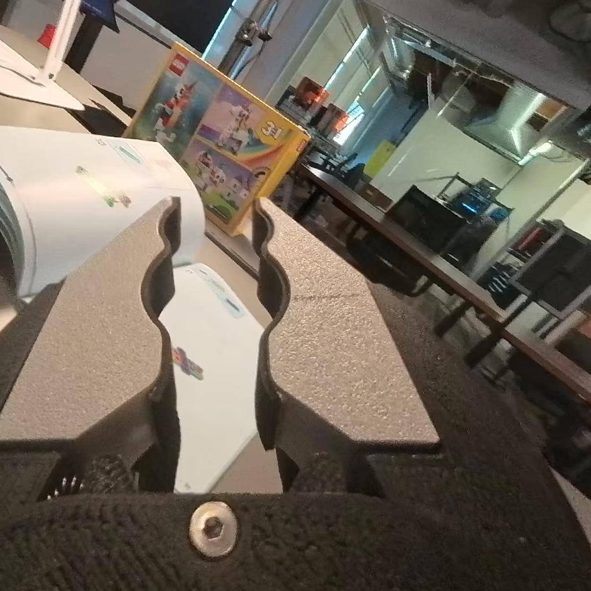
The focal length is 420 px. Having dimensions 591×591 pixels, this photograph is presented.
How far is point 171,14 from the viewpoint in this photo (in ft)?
5.661

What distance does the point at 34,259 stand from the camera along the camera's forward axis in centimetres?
19.0

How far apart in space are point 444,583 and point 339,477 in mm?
16

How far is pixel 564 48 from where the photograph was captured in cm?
424.7

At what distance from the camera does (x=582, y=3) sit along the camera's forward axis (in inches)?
143.67

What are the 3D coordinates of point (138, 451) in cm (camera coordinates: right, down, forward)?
(-2.9, 2.7, 7.5)

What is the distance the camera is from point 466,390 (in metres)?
0.081

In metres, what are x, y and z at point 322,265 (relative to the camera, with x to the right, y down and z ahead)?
(0.005, -0.008, 0.103)

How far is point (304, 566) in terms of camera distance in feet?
0.173

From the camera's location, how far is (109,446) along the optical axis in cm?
6.6

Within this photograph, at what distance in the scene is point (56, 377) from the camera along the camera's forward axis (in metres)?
0.069

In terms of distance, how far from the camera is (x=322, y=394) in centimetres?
7.5

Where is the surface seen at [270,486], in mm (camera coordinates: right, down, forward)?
(-16, 92, 222)
